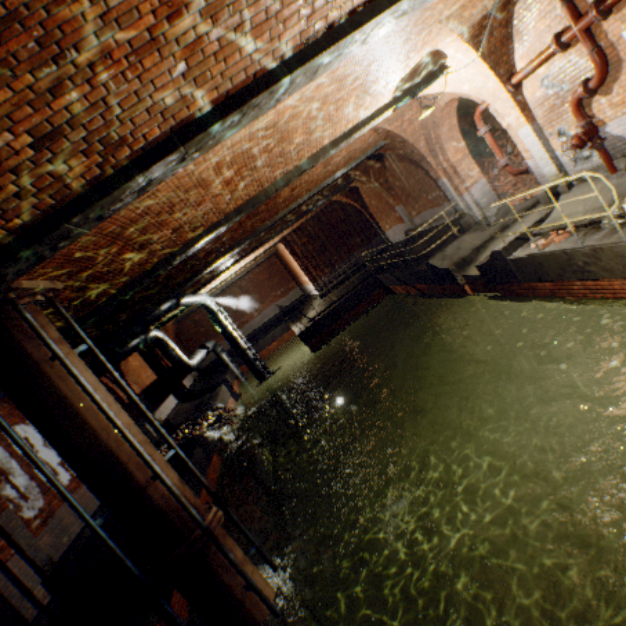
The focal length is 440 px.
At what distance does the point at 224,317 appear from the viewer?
77.9 feet

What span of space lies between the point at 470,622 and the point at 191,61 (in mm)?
11074

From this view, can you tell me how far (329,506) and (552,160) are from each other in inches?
528

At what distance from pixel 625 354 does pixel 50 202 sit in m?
10.0

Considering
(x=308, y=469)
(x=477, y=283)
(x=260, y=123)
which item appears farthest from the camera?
(x=308, y=469)

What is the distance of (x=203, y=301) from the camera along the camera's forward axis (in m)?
22.6

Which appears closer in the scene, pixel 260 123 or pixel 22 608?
pixel 260 123

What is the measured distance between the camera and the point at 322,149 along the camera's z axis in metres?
9.28

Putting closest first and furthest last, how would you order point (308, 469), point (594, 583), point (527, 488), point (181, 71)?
1. point (181, 71)
2. point (594, 583)
3. point (527, 488)
4. point (308, 469)

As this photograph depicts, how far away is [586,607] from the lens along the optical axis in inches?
312

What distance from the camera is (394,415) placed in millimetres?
19878

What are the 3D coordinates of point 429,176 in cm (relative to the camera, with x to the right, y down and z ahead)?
(430, -505, 1588)

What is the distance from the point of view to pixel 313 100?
713cm

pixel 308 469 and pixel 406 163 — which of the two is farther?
pixel 308 469

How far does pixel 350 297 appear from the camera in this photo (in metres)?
22.3

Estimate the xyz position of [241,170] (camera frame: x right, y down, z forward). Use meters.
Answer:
(-1.25, -2.55, 7.91)

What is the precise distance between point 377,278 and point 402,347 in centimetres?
383

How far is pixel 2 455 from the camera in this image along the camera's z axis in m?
10.6

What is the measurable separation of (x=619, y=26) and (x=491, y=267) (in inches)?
216

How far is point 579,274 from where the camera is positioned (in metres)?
8.19

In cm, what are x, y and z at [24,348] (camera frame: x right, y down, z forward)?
(-383, 47, 617)

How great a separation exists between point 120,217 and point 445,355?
16353 millimetres

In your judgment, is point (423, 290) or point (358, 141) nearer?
point (358, 141)
